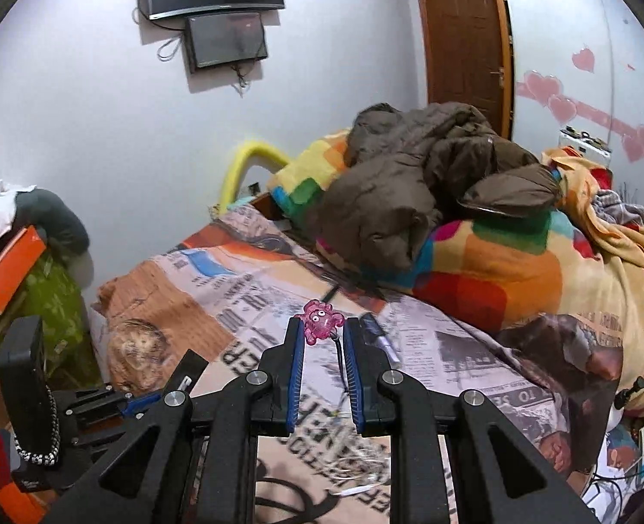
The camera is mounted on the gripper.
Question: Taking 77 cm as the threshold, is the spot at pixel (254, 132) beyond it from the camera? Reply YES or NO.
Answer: YES.

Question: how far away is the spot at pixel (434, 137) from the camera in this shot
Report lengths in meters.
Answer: I'd say 0.418 m.

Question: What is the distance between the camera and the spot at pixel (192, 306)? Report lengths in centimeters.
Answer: Maybe 43.5 cm.

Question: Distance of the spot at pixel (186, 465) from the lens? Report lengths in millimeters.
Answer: About 47 mm from the camera.

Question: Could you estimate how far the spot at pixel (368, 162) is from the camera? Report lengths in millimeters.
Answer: About 411 mm.

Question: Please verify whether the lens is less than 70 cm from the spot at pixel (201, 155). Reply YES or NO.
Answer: NO.

